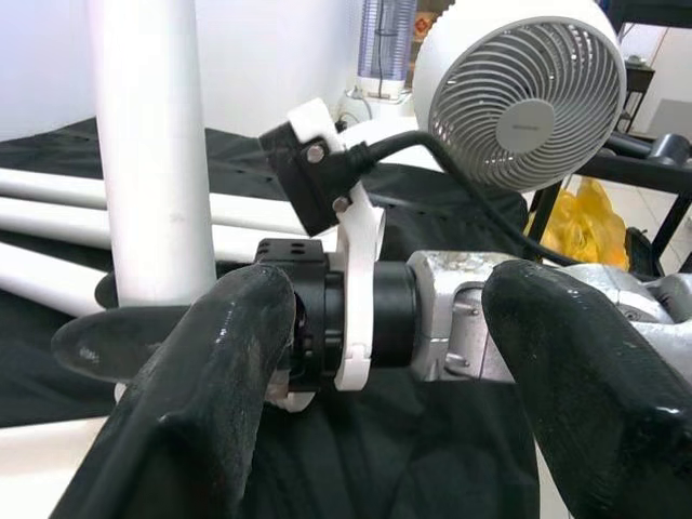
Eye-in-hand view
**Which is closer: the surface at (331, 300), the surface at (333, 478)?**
surface at (331, 300)

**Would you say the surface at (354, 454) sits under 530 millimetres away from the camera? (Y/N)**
Y

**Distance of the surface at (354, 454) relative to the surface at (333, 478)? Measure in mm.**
15

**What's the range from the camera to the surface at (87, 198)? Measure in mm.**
365

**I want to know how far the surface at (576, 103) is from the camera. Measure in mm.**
533

